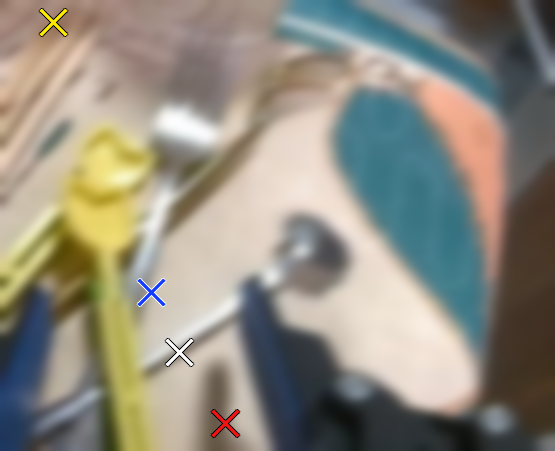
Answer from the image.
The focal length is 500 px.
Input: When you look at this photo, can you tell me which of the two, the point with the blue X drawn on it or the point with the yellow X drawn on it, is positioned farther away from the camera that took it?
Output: The point with the yellow X drawn on it
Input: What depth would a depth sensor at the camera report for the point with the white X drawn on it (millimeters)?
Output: Approximately 138 mm
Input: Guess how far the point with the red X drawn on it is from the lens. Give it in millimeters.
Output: Approximately 131 mm
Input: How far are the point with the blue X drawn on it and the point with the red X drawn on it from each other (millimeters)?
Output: Approximately 46 mm
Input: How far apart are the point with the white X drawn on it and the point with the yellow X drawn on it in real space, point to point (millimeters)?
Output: Approximately 165 mm
